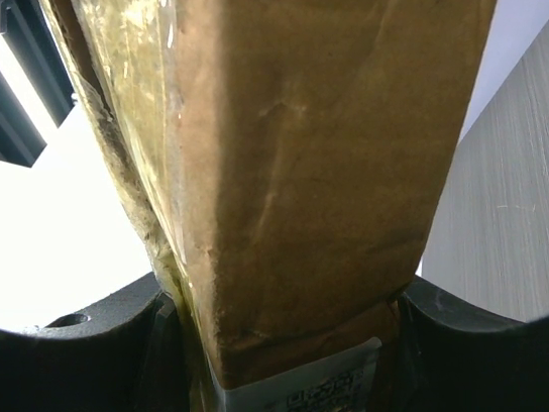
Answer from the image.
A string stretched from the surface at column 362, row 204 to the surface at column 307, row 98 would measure 2.3 cm.
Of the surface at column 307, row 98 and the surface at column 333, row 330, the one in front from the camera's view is the surface at column 307, row 98.
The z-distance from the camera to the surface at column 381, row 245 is 7.8 cm.
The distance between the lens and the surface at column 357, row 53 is 6.0 cm.
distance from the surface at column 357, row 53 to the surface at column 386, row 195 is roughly 2.7 cm
